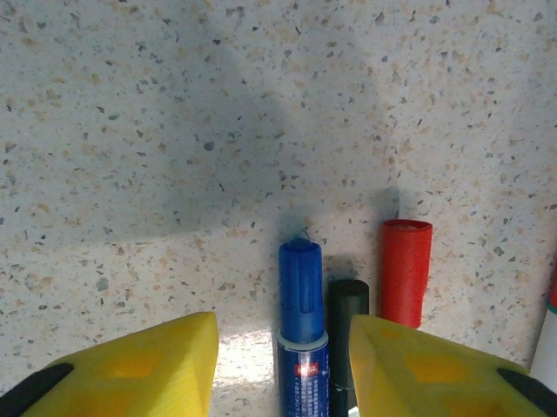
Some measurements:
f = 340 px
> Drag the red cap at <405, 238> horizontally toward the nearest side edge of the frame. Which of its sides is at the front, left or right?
Right.
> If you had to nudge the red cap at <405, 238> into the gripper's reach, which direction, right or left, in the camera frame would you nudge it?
Left.
